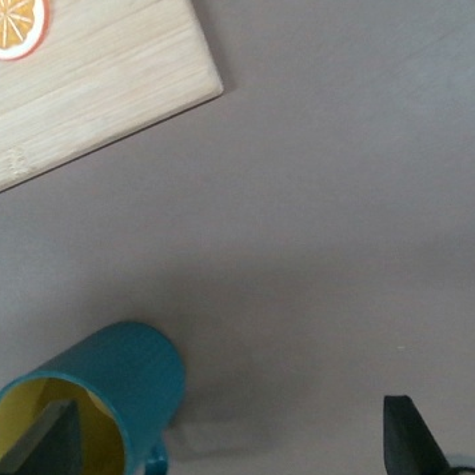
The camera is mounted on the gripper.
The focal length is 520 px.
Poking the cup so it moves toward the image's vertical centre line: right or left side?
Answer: left
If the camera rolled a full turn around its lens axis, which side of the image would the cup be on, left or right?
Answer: left
